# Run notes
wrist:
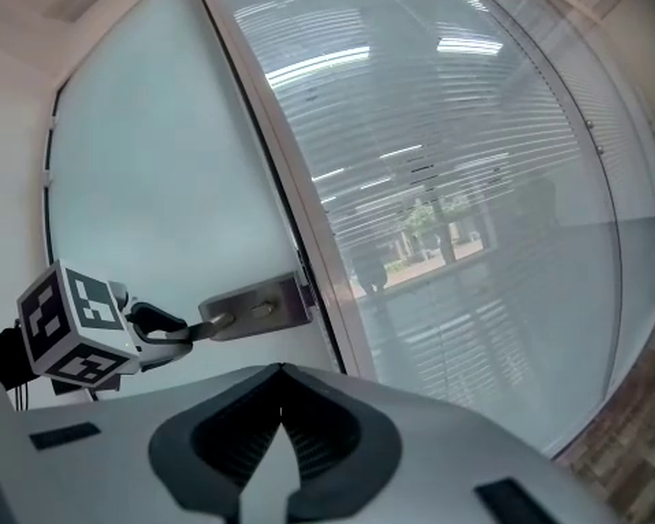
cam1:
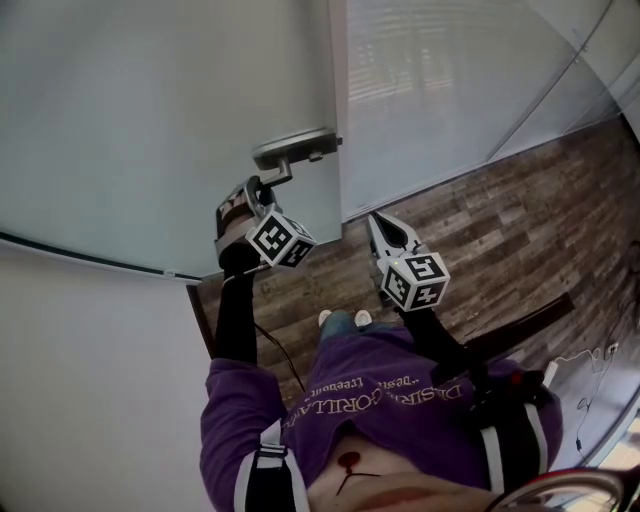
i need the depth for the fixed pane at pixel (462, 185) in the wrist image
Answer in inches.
15.3 inches
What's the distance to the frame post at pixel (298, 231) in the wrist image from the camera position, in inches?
14.7 inches
